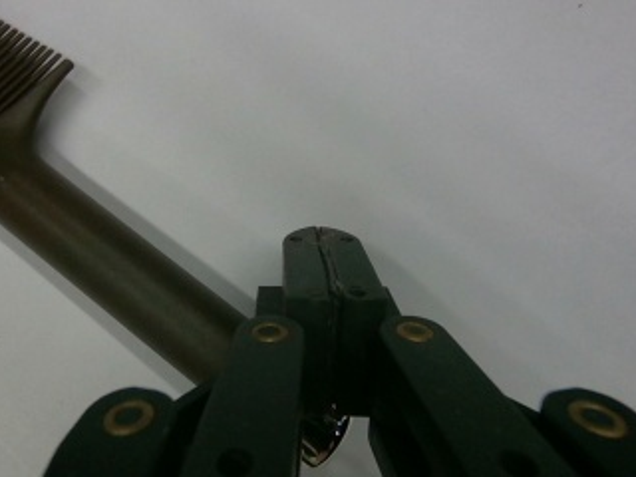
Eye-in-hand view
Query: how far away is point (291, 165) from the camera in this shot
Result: roughly 123 millimeters
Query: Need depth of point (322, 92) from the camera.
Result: roughly 129 millimeters
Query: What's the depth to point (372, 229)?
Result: roughly 122 millimeters
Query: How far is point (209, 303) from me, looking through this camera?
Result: roughly 88 millimeters
